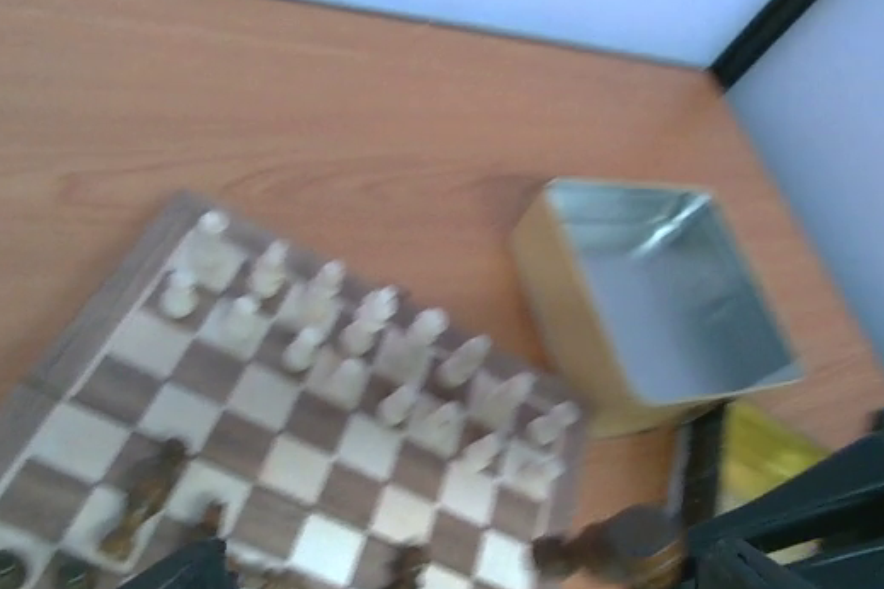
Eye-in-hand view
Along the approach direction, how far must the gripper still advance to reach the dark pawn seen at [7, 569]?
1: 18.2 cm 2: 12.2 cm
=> 2
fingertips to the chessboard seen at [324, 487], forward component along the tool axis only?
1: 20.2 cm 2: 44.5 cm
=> 1
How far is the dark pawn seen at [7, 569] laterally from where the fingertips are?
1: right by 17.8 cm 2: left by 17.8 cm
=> 2
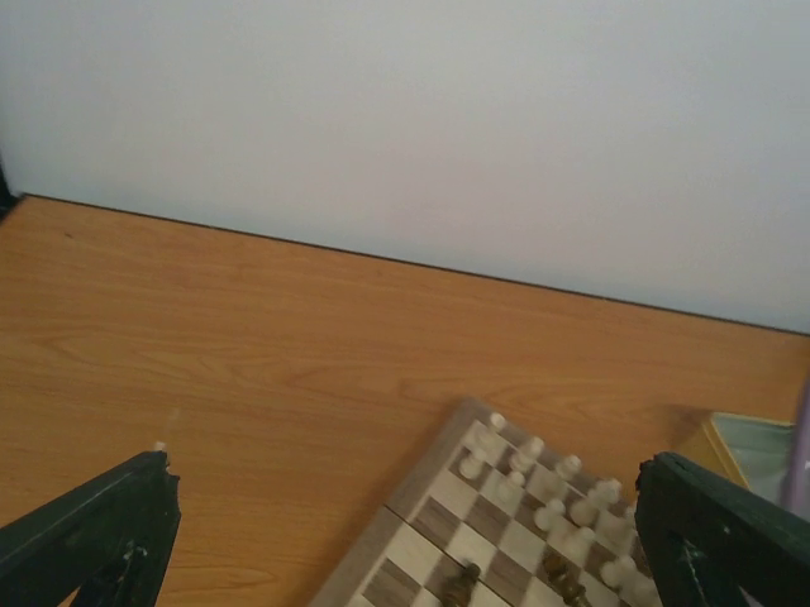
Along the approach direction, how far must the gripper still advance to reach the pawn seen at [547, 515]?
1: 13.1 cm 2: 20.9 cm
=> 2
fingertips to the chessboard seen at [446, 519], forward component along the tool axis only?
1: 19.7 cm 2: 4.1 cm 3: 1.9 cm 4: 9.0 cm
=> 1
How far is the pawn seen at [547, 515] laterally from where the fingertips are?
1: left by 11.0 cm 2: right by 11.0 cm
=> 2
